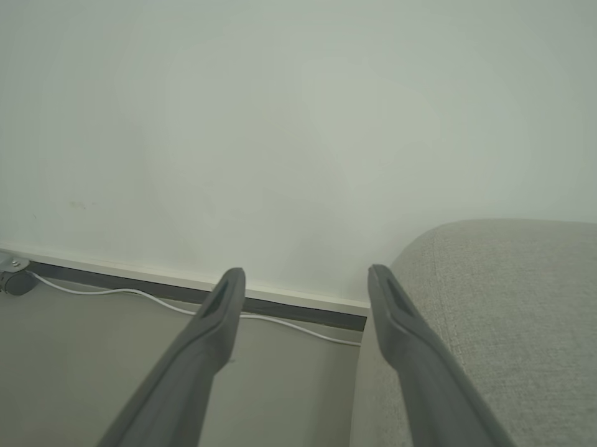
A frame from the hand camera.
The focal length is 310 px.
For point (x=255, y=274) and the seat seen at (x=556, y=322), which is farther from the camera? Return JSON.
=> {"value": "point (x=255, y=274)"}
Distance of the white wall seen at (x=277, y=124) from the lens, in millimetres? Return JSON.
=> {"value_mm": 434}
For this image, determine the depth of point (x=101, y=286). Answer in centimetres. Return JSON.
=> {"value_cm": 70.1}
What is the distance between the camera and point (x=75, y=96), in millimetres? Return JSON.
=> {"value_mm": 476}
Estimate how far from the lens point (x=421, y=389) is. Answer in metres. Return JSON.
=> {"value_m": 0.064}
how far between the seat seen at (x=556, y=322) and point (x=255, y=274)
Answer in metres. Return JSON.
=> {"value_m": 0.496}
